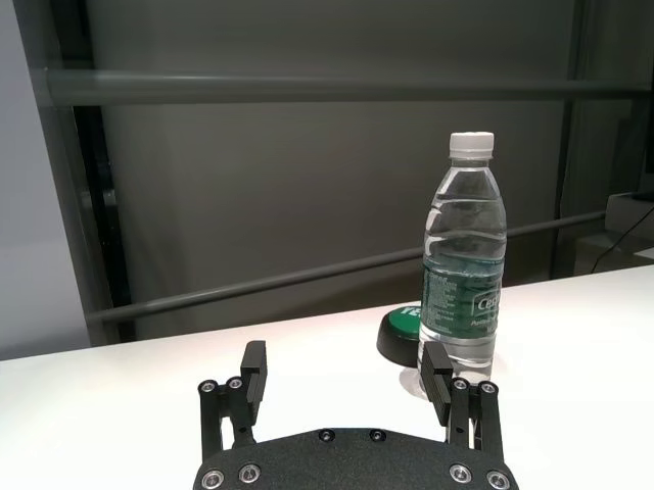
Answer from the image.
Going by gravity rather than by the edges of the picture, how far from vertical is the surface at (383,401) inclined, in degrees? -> 90
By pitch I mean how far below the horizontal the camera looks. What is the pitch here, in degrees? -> 16
